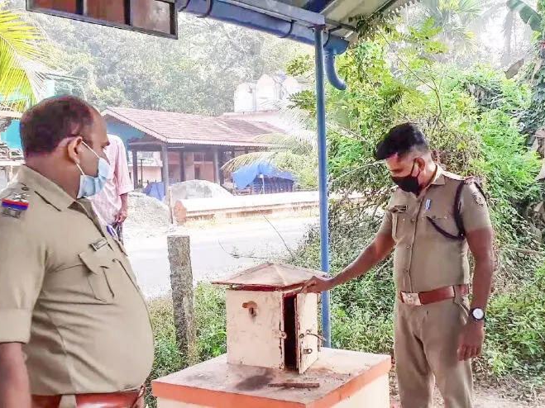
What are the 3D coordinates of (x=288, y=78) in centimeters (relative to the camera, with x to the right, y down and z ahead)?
(60, -482, 2113)

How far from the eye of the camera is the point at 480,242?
261cm

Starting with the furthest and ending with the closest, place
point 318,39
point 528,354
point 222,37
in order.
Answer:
point 222,37
point 528,354
point 318,39

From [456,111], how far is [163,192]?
1188 centimetres

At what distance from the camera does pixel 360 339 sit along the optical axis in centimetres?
577

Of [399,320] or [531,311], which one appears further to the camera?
[531,311]

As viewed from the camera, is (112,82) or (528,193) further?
(112,82)

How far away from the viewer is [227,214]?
13349 mm

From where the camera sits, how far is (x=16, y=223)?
1456 millimetres

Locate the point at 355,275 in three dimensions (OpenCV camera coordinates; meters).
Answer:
(0.47, 0.40, 3.11)

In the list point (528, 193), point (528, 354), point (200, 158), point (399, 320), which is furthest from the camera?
point (200, 158)

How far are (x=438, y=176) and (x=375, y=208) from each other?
4038mm

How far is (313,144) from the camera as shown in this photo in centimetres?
990

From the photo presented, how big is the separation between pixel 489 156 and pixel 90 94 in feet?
47.6

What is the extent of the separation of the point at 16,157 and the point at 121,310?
29.0 ft

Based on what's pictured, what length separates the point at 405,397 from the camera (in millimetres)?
2882

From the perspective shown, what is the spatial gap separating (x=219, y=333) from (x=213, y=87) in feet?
55.0

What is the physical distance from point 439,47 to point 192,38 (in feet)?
65.3

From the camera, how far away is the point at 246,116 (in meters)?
20.1

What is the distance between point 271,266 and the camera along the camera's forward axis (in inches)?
108

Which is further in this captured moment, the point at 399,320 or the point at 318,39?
the point at 318,39

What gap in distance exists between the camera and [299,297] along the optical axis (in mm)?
2626

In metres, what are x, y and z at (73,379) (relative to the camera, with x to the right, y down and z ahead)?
(-0.55, 0.48, 1.54)
